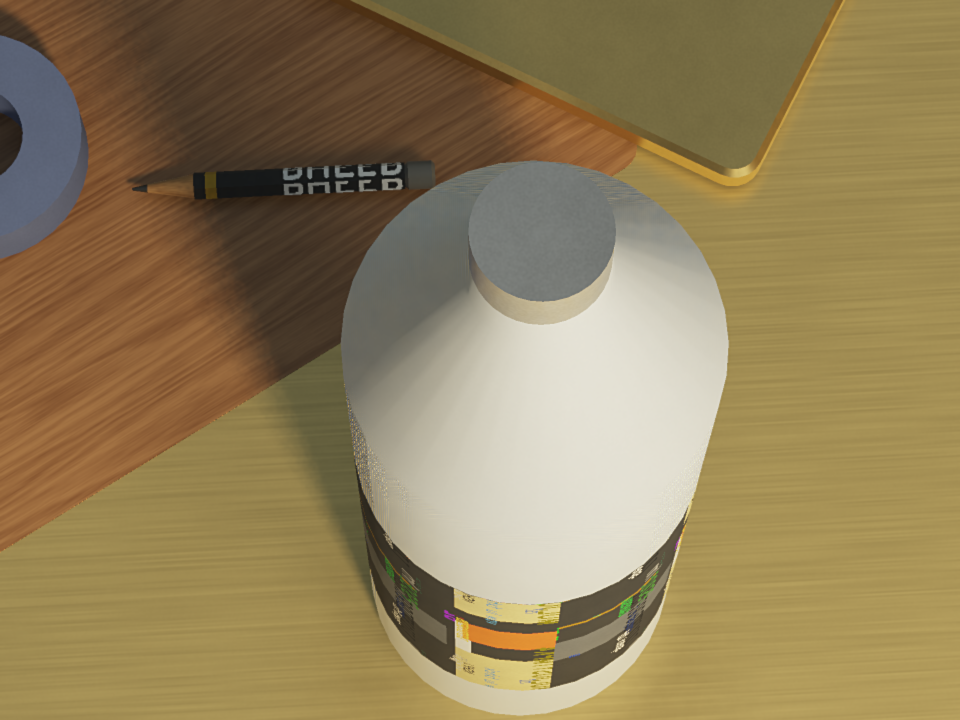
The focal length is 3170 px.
Question: I want to know how far the bottle at (x=529, y=426) is from the camera. Reply in plain English.
Answer: The bottle at (x=529, y=426) sits 682 mm from the camera.

Question: What's the depth of the pencil at (x=298, y=181) in this frame? Reply in plain English.
Answer: The pencil at (x=298, y=181) lies at roughly 967 mm from the camera.

Question: The bottle at (x=529, y=426) is how far from the pencil at (x=298, y=181)? Reply in plain English.
Answer: As the crow flies, the pencil at (x=298, y=181) to the bottle at (x=529, y=426) is 301 mm.

Question: What's the z-distance of the spot at (x=31, y=165) from the camera? Reply in plain English.
Answer: The camera depth at the spot at (x=31, y=165) is 956 mm.

